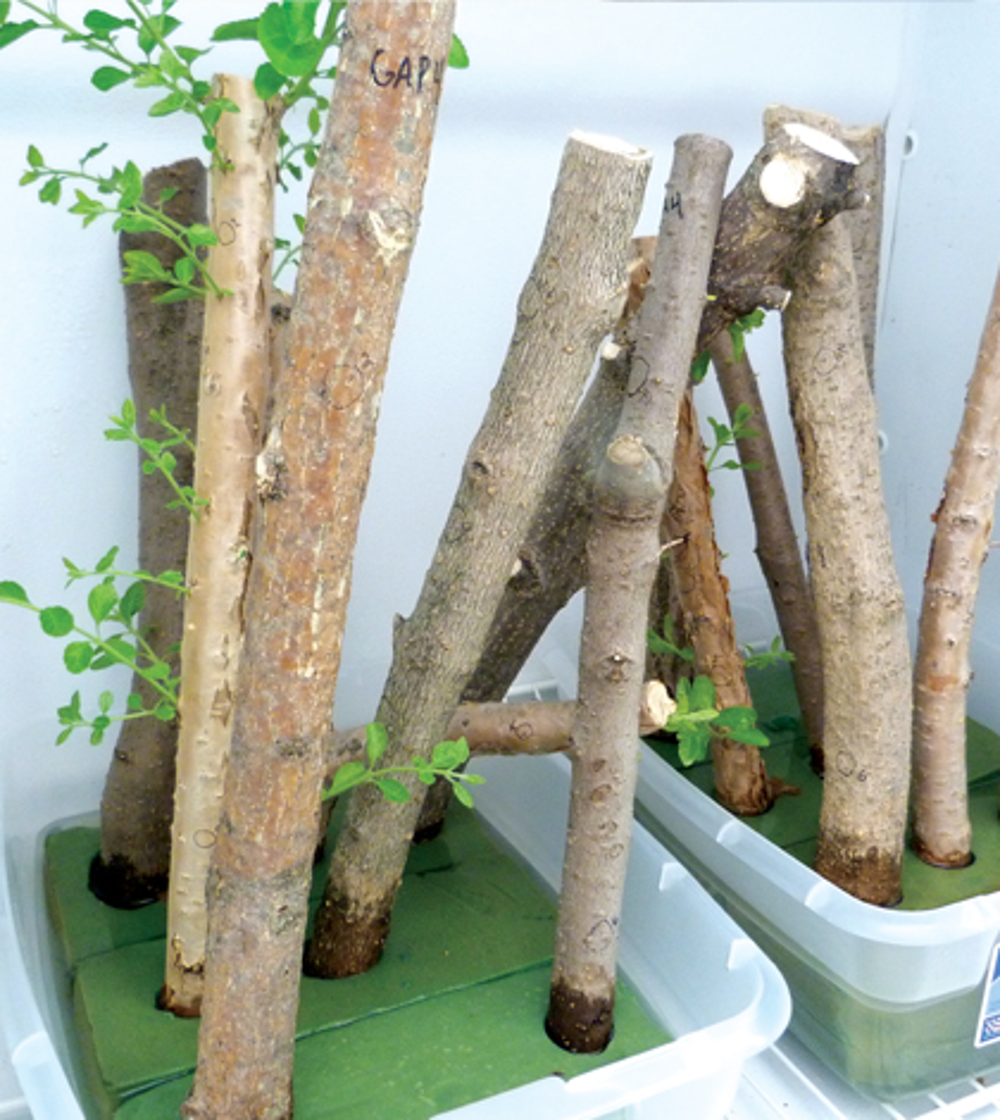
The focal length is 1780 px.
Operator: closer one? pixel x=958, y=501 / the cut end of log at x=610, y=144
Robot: cut end of log at x=610, y=144
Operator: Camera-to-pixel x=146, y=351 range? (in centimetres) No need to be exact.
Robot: 94
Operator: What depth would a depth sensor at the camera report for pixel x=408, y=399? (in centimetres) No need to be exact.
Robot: 109
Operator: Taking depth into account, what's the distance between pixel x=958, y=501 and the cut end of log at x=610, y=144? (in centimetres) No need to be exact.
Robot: 32
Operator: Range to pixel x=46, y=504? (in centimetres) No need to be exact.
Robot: 100
